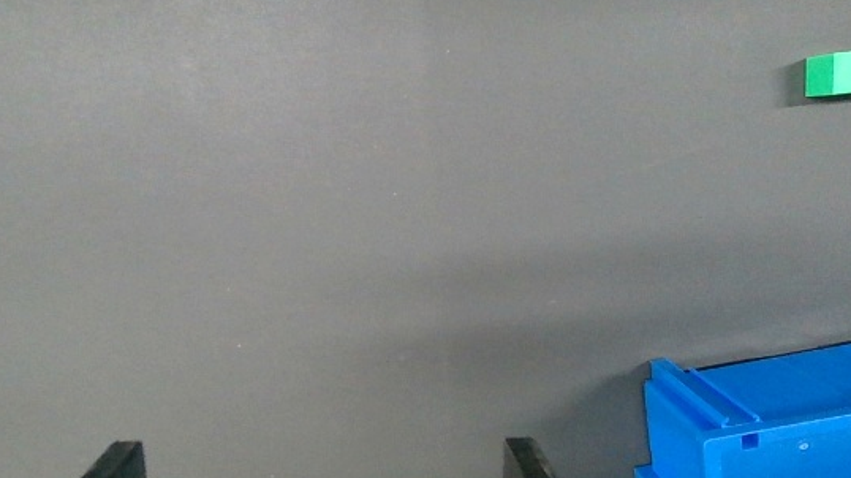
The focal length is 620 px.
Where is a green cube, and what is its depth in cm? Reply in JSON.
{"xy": [837, 75], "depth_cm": 54.0}
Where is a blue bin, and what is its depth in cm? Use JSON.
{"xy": [756, 440], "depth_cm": 46.8}
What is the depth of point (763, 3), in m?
0.546
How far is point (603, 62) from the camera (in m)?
0.555
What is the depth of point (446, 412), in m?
0.618
